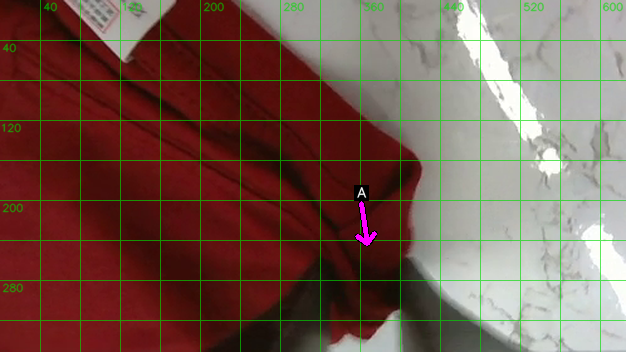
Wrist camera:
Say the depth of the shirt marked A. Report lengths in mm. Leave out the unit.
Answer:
142
